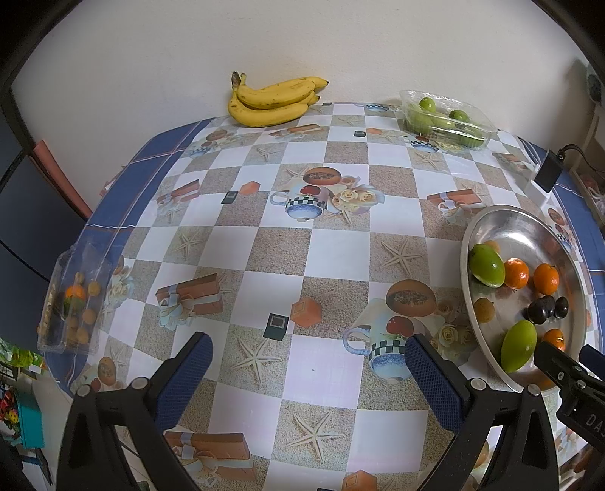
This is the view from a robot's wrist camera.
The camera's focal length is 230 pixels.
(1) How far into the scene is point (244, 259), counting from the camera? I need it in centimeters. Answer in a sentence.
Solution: Its depth is about 26.0cm.
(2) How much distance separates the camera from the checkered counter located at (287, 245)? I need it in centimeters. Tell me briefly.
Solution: About 26.2cm.
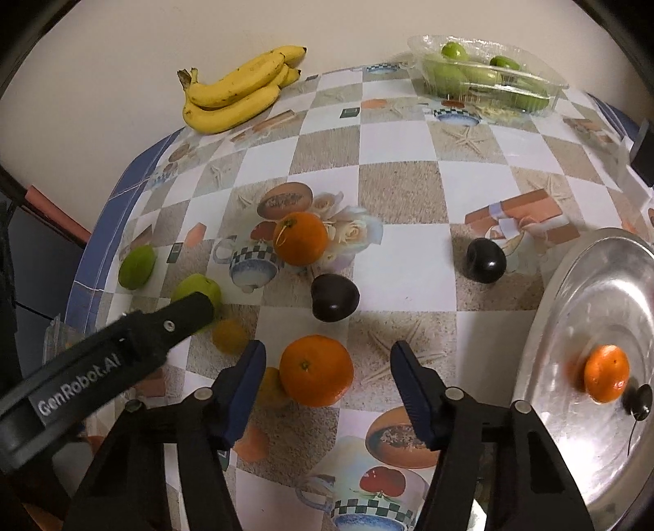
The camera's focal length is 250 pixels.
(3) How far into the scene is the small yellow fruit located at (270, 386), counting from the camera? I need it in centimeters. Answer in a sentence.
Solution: Its depth is about 13.1cm.
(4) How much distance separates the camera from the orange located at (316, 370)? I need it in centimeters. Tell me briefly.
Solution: About 11.6cm.
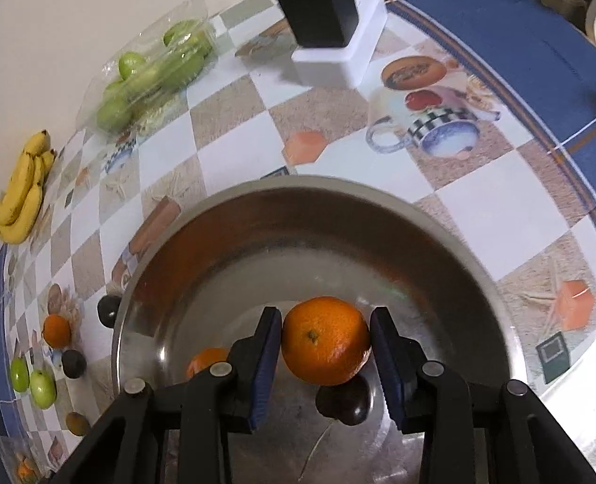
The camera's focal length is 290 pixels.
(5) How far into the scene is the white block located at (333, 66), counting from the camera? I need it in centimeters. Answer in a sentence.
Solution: Its depth is about 17.4cm.
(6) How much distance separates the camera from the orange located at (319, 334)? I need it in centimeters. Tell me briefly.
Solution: About 11.0cm.
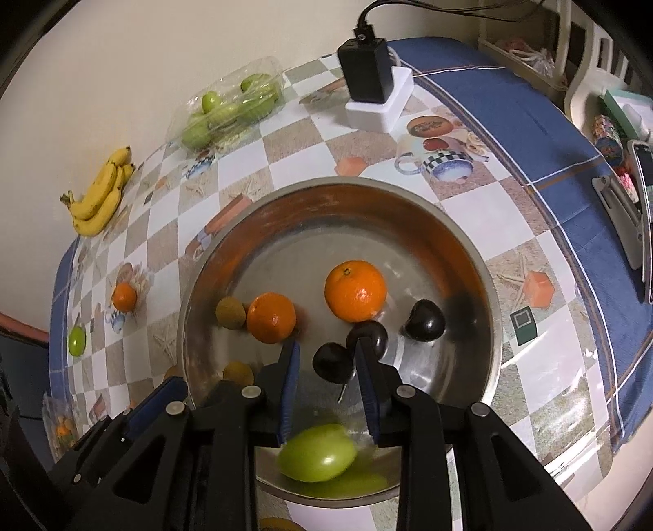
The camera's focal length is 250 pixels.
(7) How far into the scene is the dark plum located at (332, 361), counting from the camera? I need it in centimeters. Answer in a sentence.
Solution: Its depth is about 14.8cm.
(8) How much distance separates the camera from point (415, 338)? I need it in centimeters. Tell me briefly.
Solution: About 15.1cm.
